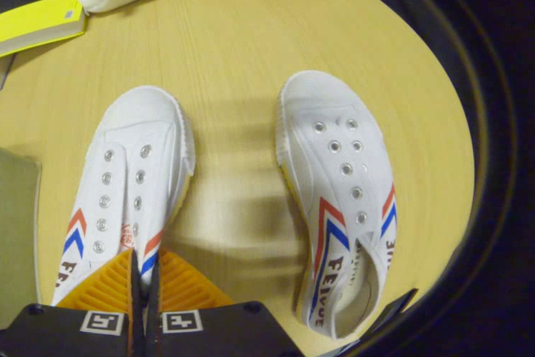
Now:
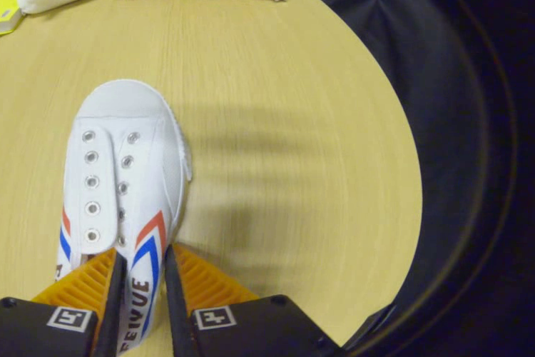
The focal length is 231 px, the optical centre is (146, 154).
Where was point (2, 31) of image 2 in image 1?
[70, 34]
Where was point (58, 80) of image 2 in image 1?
[205, 75]
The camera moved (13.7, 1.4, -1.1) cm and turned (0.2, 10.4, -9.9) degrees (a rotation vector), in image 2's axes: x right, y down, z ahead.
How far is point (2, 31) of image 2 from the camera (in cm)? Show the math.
Same point in image 1: (70, 34)
Lens distortion: too large to triangulate
Depth ≈ 31.9 cm
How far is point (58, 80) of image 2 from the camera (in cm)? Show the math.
Same point in image 1: (205, 75)
Lens distortion: too large to triangulate
Depth ≈ 24.0 cm
